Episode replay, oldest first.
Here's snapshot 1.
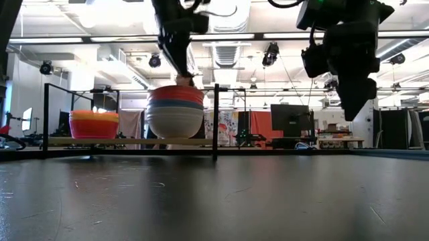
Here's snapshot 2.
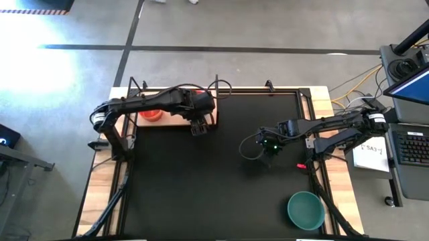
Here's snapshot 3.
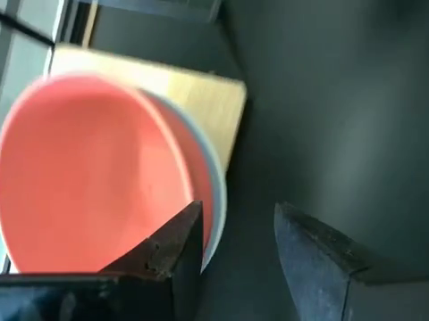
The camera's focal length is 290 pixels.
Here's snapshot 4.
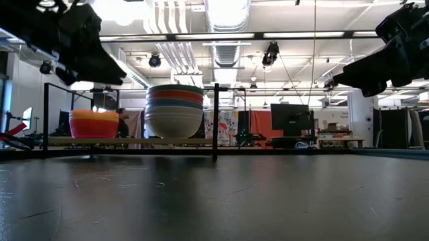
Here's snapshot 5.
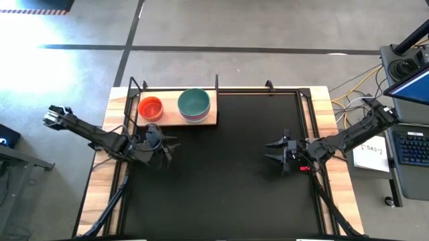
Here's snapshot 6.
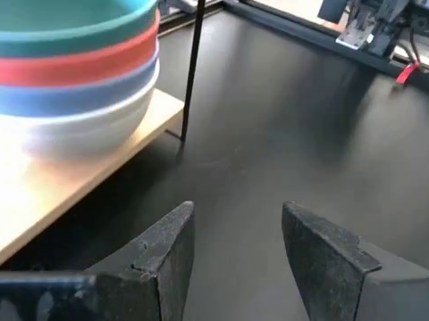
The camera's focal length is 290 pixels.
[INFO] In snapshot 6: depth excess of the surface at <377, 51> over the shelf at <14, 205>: 37.9 centimetres
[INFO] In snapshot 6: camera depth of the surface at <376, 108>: 48.8 centimetres
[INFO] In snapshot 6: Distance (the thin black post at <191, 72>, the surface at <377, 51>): 47.9 centimetres
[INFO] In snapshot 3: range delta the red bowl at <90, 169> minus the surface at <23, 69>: -109.7 centimetres
